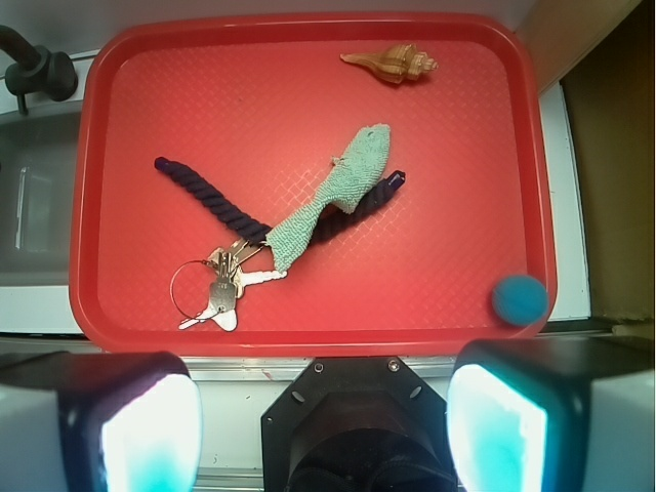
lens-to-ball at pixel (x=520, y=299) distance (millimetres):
259
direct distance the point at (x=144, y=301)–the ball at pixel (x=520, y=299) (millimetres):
310
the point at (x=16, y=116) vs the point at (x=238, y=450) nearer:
point at (x=238, y=450)
